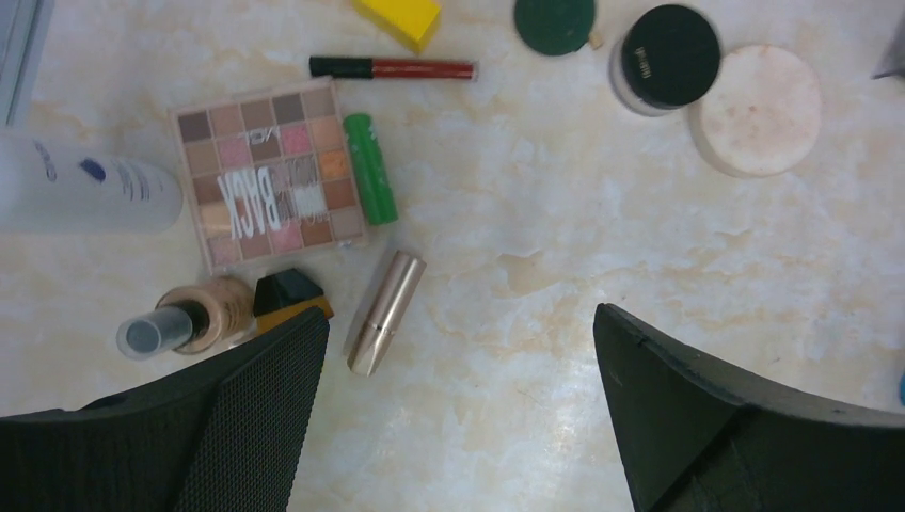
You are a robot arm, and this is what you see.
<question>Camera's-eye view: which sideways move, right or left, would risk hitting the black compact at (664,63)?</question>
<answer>Right.</answer>
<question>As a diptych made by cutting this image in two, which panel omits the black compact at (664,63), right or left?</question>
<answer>Left.</answer>
